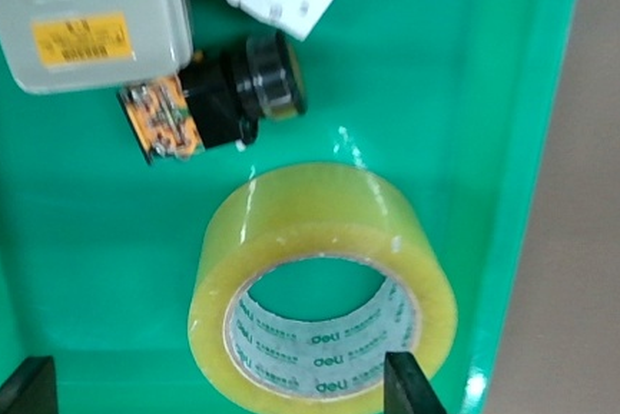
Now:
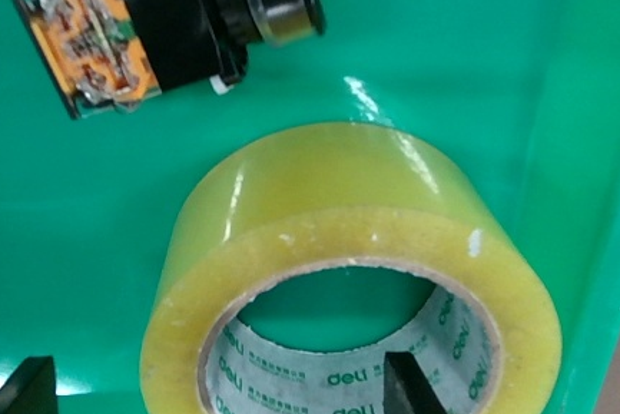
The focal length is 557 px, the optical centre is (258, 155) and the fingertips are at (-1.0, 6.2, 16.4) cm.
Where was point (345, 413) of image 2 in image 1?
[323, 360]
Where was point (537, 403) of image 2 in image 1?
[445, 348]
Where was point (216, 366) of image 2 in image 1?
[235, 325]
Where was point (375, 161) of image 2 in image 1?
[339, 191]
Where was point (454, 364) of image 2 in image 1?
[395, 326]
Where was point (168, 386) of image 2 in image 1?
[205, 333]
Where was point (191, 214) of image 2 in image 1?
[219, 222]
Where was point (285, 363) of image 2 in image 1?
[282, 327]
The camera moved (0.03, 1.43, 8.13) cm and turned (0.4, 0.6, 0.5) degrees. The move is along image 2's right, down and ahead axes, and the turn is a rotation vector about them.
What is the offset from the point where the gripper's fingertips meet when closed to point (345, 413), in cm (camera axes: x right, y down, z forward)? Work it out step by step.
In image 1: (323, 360)
Lens distortion: small
Corrected for the turn = (323, 360) rotated by (-0.4, -0.6, -0.5) degrees = (319, 364)
Parallax in y = 364 - 413 = -49 px
Pixels from centre = 364 - 155 = 209 px
Depth = (focal length * move down - pixels from centre * move ahead) / parallax = (557 * 1.43 - 209 * 8.13) / (-49) = (796.51 - 1699.17) / (-49) = -902.66 / (-49) = 18.4 cm
Right of the camera = (x - centre x) * depth / focal length = (345 - 258) * 18.4 / 557 = 2.9 cm
Down from the camera = (y - centre y) * depth / focal length = (413 - 155) * 18.4 / 557 = 8.5 cm
From the fingertips = (right, down, depth) - fingertips = (2.9, 8.5, 18.4) - (-1.0, 6.2, 16.4) = (3.9, 2.3, 2.0) cm
Would closing now pinch that exact spot? no
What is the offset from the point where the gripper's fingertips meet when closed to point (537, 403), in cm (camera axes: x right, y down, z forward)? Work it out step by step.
In image 1: (445, 348)
Lens distortion: small
Corrected for the turn = (445, 348) rotated by (-0.4, -0.6, -0.5) degrees = (441, 350)
Parallax in x = 441 - 537 = -96 px
Pixels from centre = 441 - 258 = 183 px
Depth = (focal length * move right - pixels from centre * move ahead) / parallax = (557 * 0.03 - 183 * 8.13) / (-96) = (16.71 - 1487.79) / (-96) = -1471.08 / (-96) = 15.3 cm
Right of the camera: about 7.8 cm
Down from the camera: about 6.9 cm
From the fingertips = (right, down, depth) - fingertips = (7.8, 6.9, 15.3) - (-1.0, 6.2, 16.4) = (8.8, 0.7, -1.1) cm
Would closing now pinch that exact spot? no
